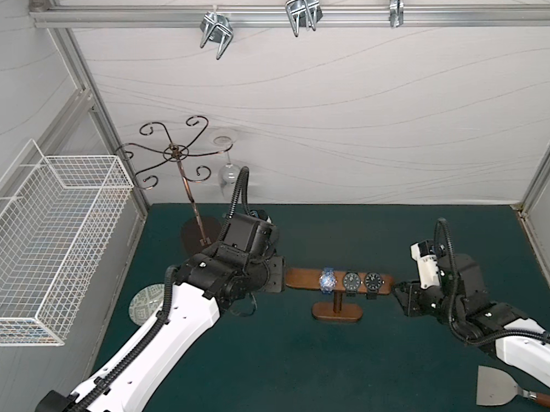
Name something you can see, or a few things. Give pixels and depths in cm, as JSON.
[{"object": "blue translucent watch", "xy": [327, 281], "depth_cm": 87.1}, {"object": "wooden T-shaped watch stand", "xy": [296, 278], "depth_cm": 88.8}, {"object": "white wire basket", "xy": [25, 264], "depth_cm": 70.2}, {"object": "aluminium crossbar rail", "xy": [55, 5], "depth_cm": 81.1}, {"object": "black wire glass holder stand", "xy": [203, 235], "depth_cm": 111.3}]
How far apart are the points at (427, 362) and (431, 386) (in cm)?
5.2
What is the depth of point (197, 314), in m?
0.504
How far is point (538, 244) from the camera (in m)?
1.218
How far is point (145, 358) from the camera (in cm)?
45.4
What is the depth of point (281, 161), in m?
1.167
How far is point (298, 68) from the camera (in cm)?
92.3
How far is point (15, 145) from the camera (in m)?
0.738
